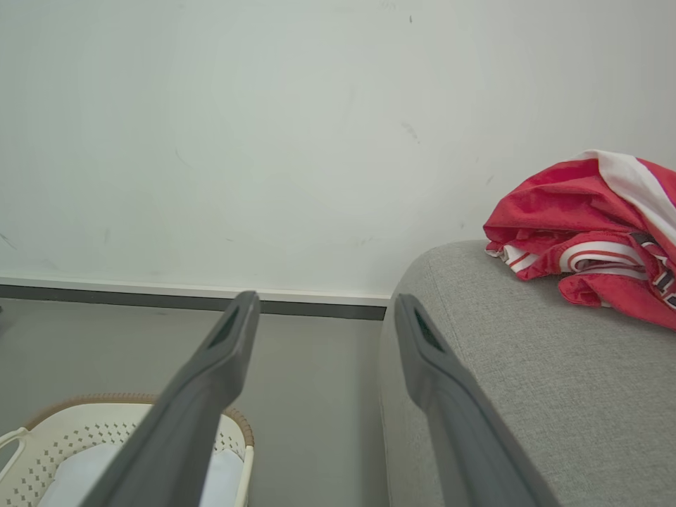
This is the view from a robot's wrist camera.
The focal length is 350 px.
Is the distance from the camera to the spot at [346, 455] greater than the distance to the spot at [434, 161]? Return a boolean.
false
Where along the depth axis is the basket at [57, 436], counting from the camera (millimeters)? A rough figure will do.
420 millimetres
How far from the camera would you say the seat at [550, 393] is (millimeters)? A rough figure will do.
240 millimetres
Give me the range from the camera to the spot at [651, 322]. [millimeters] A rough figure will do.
278 millimetres
